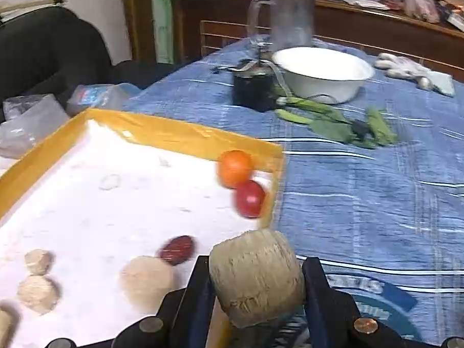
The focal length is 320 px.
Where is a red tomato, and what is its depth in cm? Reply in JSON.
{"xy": [249, 196], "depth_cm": 25.5}
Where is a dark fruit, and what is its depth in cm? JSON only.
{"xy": [177, 249], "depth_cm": 22.0}
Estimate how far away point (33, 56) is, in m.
0.764
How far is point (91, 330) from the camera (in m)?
0.171
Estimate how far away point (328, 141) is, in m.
0.319
